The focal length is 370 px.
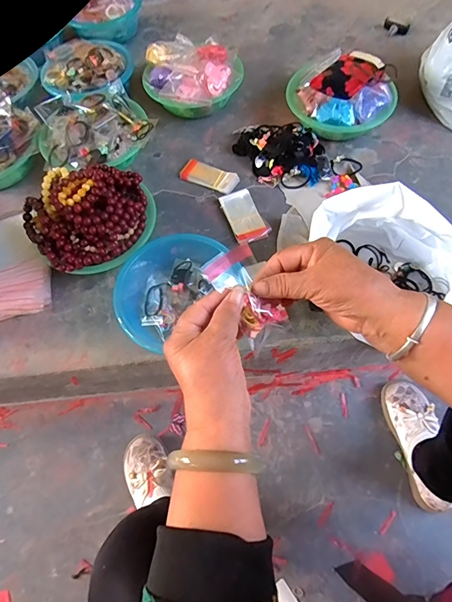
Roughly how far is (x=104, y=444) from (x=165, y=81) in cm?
84.6

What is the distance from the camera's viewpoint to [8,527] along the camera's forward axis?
72.9 cm

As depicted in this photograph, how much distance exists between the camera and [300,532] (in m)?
0.704

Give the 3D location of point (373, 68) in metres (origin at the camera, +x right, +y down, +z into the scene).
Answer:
(0.319, -0.504, 0.810)

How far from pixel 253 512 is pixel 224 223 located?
618mm

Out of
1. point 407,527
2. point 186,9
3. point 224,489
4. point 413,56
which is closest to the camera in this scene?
point 224,489

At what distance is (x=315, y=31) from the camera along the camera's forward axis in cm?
110.3

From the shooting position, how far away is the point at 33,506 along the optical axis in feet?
2.443

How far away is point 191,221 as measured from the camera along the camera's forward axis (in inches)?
31.80

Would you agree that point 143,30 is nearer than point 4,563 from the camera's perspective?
No

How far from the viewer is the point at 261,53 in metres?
1.043

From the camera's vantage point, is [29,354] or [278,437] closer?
[29,354]

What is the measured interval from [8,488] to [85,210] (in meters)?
0.590

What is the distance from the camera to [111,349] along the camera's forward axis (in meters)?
0.688

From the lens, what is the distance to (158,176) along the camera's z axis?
868 millimetres

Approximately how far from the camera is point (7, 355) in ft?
2.287

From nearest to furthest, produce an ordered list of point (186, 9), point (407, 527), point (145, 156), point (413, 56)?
point (407, 527) → point (145, 156) → point (413, 56) → point (186, 9)

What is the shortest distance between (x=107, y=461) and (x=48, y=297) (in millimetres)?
356

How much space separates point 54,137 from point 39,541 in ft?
2.696

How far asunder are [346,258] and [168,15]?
4.101 ft

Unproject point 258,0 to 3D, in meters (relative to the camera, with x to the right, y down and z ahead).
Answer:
(0.105, -0.964, 1.199)

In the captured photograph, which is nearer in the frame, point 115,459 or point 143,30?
point 115,459

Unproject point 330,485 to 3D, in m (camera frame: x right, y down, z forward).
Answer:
(0.206, 0.363, 0.738)
